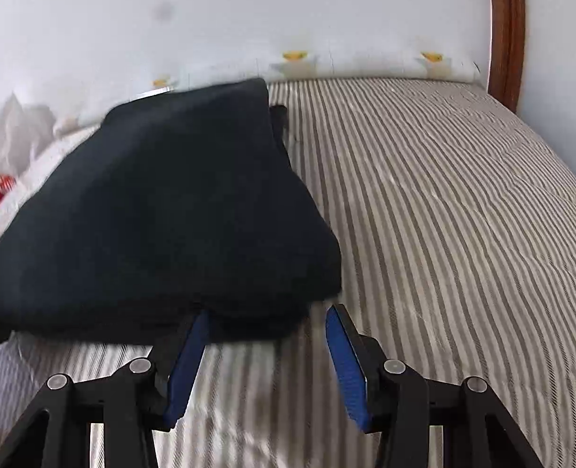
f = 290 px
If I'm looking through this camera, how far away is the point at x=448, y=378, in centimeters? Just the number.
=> 11.2
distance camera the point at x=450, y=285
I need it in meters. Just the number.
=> 0.145
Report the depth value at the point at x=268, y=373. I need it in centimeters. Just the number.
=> 12.7
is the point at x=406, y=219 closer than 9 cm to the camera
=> no
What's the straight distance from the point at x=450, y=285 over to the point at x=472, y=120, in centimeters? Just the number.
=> 27.0
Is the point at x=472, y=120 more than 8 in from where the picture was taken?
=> yes
